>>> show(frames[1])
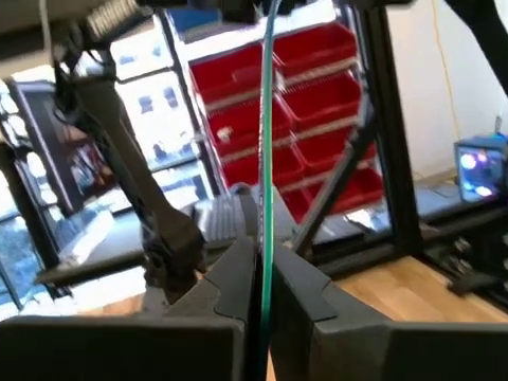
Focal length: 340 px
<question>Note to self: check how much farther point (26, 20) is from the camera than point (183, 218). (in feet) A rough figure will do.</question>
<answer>6 ft.</answer>
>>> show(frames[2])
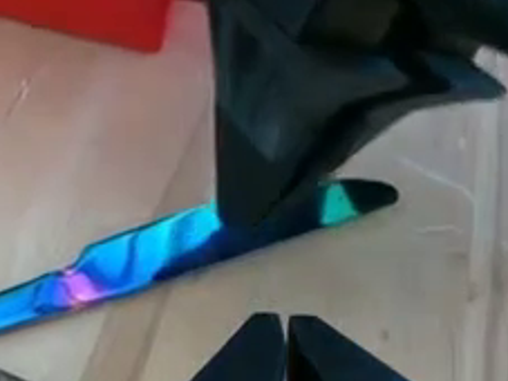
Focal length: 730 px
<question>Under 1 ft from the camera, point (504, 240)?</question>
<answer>Yes.</answer>
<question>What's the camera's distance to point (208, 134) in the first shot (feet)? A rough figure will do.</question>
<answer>7 ft.</answer>
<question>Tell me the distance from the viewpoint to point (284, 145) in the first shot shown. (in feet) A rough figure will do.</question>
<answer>8 ft.</answer>
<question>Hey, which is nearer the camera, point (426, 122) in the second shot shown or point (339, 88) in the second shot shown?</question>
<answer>Point (339, 88) in the second shot shown.</answer>
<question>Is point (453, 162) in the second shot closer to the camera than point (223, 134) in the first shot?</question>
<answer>Yes.</answer>
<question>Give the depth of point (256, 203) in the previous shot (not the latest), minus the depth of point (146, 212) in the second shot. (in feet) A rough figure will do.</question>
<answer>3 ft.</answer>
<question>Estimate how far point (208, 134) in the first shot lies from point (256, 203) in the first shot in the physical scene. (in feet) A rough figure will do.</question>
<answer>4 ft.</answer>
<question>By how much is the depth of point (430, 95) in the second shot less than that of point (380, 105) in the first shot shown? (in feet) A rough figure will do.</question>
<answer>1 ft.</answer>
